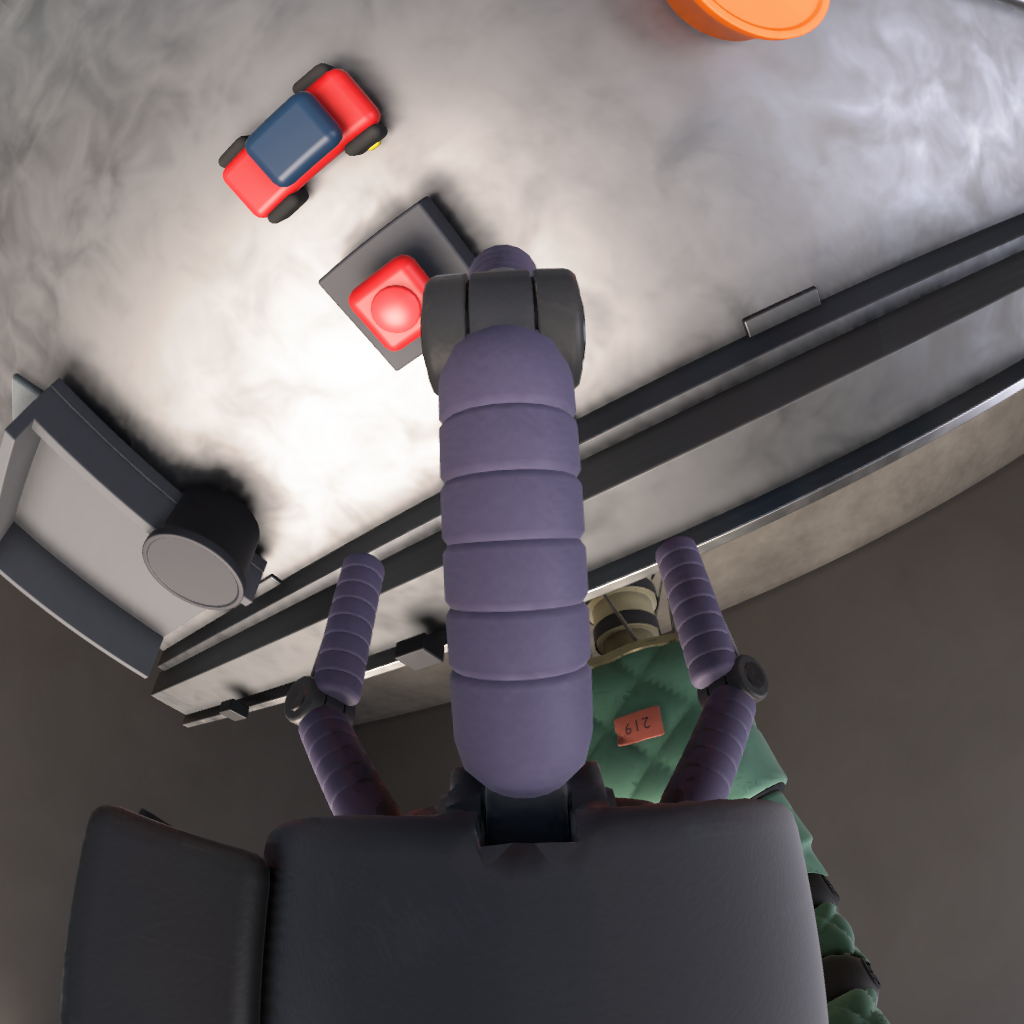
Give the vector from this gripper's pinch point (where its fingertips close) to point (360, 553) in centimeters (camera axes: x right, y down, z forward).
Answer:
(-4.8, 2.0, 1.4)

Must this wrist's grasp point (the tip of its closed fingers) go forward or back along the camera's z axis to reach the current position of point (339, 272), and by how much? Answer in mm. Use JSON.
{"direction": "forward", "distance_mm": 122}

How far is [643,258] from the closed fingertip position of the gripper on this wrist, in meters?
0.245

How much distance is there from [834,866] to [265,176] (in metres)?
1.936

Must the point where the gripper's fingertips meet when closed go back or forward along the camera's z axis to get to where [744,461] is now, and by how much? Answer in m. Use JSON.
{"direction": "forward", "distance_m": 0.186}

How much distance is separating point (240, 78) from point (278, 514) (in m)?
0.385

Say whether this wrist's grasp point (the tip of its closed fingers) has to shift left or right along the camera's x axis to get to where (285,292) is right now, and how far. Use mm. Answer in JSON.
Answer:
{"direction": "left", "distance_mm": 163}

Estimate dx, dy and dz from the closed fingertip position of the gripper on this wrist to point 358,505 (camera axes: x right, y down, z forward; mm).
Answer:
(-144, 1, 309)

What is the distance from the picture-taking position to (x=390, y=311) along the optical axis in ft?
0.787

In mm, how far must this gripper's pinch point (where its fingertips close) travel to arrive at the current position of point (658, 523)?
253

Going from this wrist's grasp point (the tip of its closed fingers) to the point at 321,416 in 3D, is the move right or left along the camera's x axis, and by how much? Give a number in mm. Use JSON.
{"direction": "left", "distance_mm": 157}

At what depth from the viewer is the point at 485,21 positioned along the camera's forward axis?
181mm

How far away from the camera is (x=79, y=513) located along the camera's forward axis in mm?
404

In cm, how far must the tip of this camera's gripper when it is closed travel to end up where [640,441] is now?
23.7

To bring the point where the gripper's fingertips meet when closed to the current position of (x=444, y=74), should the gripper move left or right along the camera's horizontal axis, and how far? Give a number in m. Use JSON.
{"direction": "left", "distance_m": 0.041}

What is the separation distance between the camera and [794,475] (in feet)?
1.077

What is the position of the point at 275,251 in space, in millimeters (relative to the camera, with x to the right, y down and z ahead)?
(-163, -180, 277)

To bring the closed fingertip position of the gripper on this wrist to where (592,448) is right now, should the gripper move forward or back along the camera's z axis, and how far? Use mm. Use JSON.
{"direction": "forward", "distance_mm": 231}

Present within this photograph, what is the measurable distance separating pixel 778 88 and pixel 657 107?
9.0 cm

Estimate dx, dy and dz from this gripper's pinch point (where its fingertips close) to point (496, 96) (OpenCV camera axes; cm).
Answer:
(-1.0, -24.1, 8.5)
